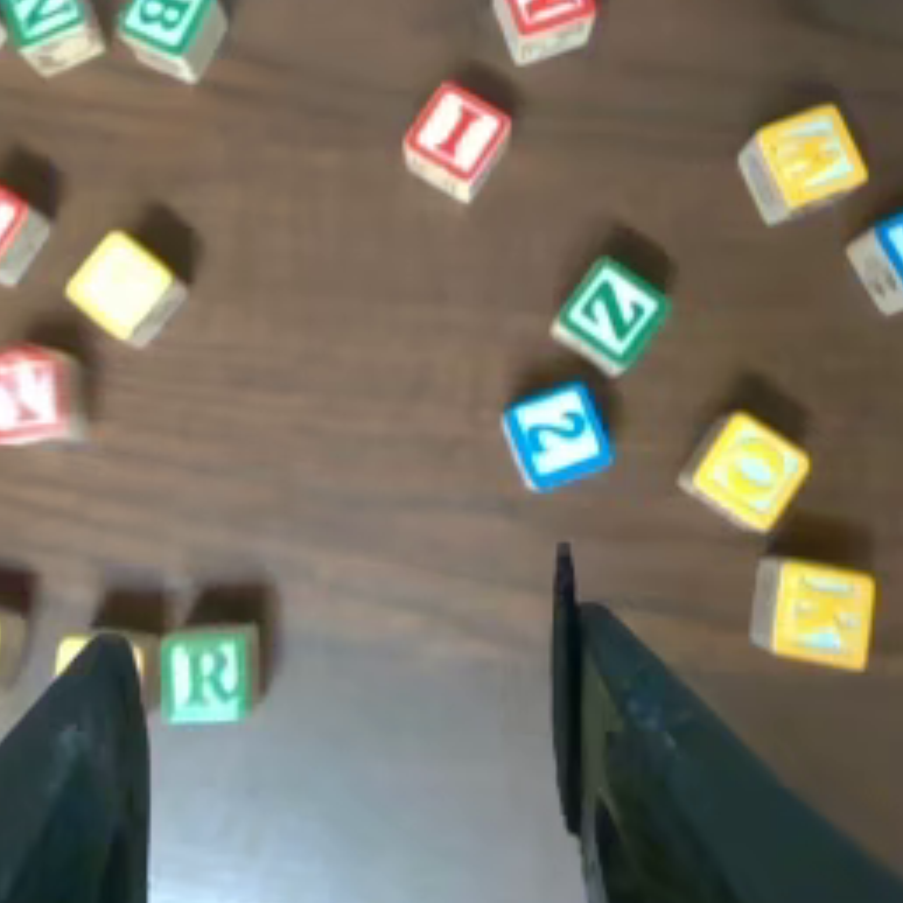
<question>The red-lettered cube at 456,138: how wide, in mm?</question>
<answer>32</answer>
